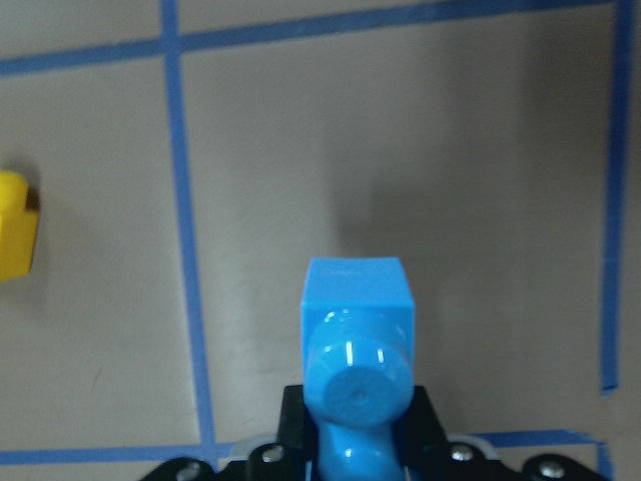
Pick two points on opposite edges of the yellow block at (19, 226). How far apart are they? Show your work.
Actual span ≈ 6.3 cm
Endpoints: (19, 174), (19, 276)
Apparent span = 276 − 174 = 102 px
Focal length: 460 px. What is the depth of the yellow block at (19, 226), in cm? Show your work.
Distance from the camera = focal length × actual span / apparent span = 460 × 6.3 / 102 = 28.4 cm
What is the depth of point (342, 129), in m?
0.272
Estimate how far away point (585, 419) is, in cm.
28.1
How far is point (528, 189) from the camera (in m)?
0.266
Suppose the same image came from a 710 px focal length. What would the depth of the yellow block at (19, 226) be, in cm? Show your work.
Distance from the camera = focal length × actual span / apparent span = 710 × 6.3 / 102 = 43.9 cm
